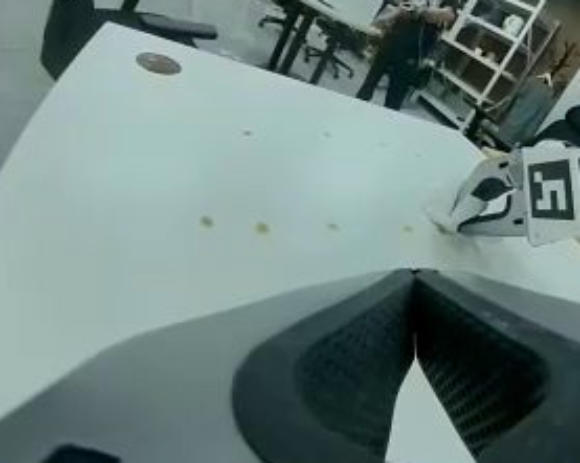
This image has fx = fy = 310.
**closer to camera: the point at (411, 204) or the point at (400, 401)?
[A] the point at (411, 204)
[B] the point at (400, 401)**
[B] the point at (400, 401)

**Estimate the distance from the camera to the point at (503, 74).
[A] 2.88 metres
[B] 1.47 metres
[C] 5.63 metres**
[A] 2.88 metres

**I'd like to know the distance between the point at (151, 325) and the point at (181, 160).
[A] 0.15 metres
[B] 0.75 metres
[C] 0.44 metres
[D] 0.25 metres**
[A] 0.15 metres

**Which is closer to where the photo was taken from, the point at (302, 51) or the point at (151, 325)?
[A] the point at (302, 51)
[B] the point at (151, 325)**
[B] the point at (151, 325)

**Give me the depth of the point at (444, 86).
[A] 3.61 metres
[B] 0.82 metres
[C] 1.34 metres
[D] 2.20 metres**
[A] 3.61 metres

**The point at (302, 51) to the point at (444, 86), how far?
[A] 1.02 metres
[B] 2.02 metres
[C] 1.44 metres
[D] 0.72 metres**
[B] 2.02 metres

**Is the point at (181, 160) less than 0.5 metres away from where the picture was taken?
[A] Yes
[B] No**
[A] Yes

